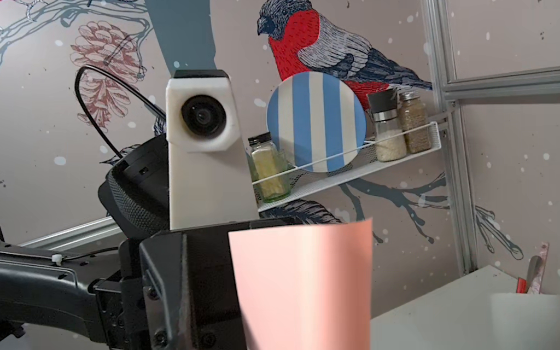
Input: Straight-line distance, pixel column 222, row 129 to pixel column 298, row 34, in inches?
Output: 23.7 inches
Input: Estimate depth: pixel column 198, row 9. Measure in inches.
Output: 28.3 inches
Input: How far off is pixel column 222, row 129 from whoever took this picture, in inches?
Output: 8.2 inches
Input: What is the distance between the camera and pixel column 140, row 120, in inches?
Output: 28.3 inches
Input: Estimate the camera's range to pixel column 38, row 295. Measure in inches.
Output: 13.2 inches
